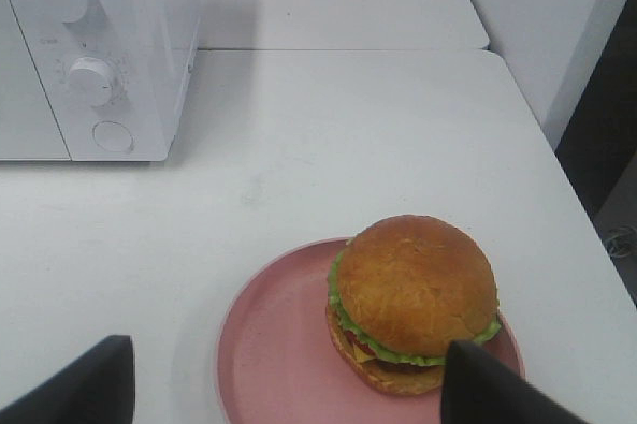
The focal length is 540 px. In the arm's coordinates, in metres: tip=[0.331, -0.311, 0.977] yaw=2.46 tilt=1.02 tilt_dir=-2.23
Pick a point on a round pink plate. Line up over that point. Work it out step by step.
Round pink plate: at (283, 394)
Going straight down, the gripper lands: below the picture
Error right in the picture ≈ -0.009 m
Error up in the picture ≈ 0.092 m
Picture right, in the arm's axes = (cos(yaw), sin(yaw)) = (cos(2.46), sin(2.46)) = (-0.777, 0.630)
Picture up, in the arm's axes = (-sin(yaw), cos(yaw)) = (-0.630, -0.777)
Move = error right * picture right + error up * picture up = -0.009 * (-0.777, 0.630) + 0.092 * (-0.630, -0.777) = (-0.051, -0.077) m
New position = tip + move = (0.331, -0.311) + (-0.051, -0.077) = (0.280, -0.388) m
Distance to move = sqrt((-0.051)^2 + (-0.077)^2) = 0.092 m
Lined up before the move (within 0.02 m)? 0.092 >= 0.02, so no
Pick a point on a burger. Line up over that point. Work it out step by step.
Burger: at (414, 302)
Going straight down, the gripper lands: below the picture
Error right in the picture ≈ 0.072 m
Error up in the picture ≈ 0.115 m
Picture right, in the arm's axes = (cos(yaw), sin(yaw)) = (cos(2.46), sin(2.46)) = (-0.777, 0.630)
Picture up, in the arm's axes = (-sin(yaw), cos(yaw)) = (-0.630, -0.777)
Move = error right * picture right + error up * picture up = 0.072 * (-0.777, 0.630) + 0.115 * (-0.630, -0.777) = (-0.128, -0.044) m
New position = tip + move = (0.331, -0.311) + (-0.128, -0.044) = (0.203, -0.355) m
Distance to move = sqrt((-0.128)^2 + (-0.044)^2) = 0.135 m
Lined up before the move (within 0.02 m)? 0.135 >= 0.02, so no
